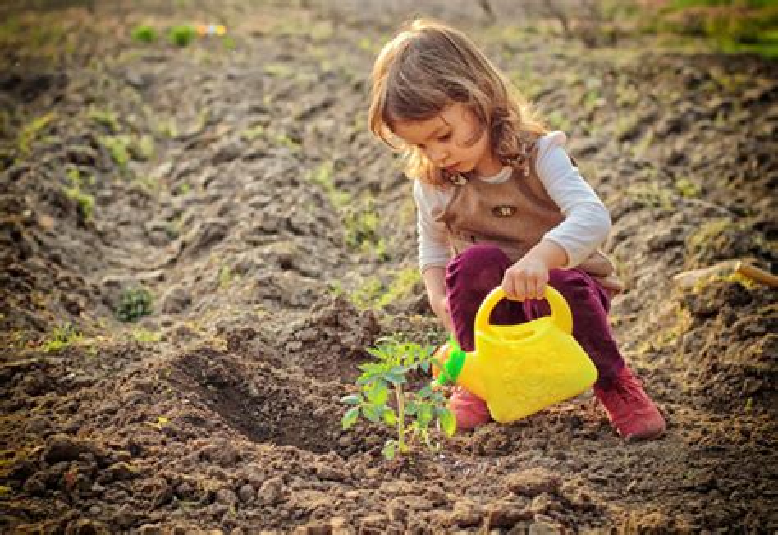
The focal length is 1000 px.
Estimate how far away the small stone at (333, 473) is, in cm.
263.7
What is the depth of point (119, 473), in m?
2.523
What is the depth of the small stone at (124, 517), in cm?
236.3
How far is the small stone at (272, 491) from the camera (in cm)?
249.0
